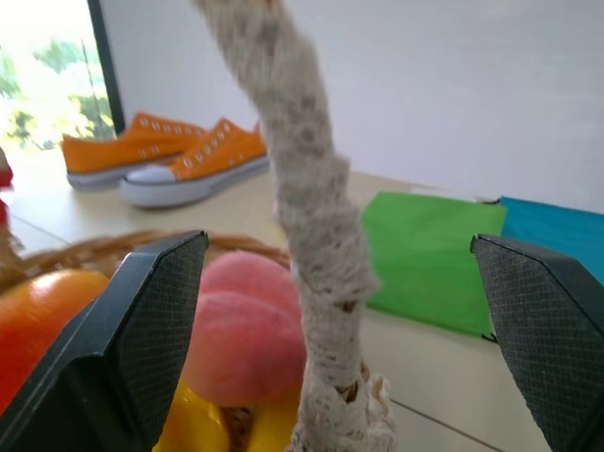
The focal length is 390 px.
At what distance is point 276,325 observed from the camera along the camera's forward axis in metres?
0.16

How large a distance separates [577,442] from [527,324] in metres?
0.02

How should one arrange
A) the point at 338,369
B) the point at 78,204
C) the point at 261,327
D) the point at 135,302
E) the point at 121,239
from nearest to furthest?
the point at 135,302, the point at 338,369, the point at 261,327, the point at 121,239, the point at 78,204

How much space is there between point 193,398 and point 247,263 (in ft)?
0.22

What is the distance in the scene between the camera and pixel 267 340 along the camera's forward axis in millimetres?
159

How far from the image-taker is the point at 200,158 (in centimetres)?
53.3

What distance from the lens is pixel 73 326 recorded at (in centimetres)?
6.0

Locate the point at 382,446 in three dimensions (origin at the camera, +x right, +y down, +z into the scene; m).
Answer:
(0.022, 0.062, 0.107)

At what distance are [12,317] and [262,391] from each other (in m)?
0.11

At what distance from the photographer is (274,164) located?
77 millimetres

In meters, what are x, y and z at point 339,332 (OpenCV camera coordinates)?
(0.008, 0.024, 0.086)

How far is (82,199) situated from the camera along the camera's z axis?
551 mm

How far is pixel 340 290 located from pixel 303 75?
44 millimetres

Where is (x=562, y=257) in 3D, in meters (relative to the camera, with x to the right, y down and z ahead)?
(0.051, 0.006, 0.075)

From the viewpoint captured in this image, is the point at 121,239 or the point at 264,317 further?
the point at 121,239

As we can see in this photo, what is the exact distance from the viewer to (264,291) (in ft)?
0.58

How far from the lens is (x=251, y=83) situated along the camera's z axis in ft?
0.23

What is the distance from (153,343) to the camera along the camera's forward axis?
0.07 meters

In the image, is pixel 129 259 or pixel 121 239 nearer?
pixel 129 259

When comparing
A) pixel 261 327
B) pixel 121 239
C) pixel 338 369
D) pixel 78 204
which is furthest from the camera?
pixel 78 204

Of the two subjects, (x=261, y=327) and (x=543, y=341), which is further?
(x=261, y=327)

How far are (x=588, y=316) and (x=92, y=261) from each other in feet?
0.78
